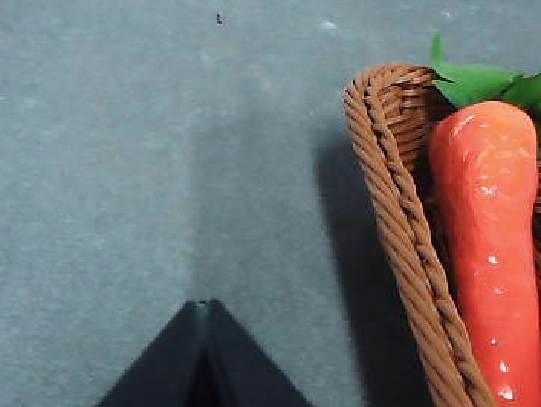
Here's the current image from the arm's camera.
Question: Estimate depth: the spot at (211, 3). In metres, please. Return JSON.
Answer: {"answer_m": 0.485}

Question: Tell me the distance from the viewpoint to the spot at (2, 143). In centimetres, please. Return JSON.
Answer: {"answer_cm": 32.9}

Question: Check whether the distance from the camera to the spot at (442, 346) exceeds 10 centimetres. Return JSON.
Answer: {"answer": true}

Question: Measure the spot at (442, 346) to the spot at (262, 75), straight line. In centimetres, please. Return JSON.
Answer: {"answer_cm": 25.8}

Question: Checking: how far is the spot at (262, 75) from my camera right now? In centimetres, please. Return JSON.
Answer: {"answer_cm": 42.0}

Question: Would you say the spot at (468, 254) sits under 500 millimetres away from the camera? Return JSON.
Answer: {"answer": true}

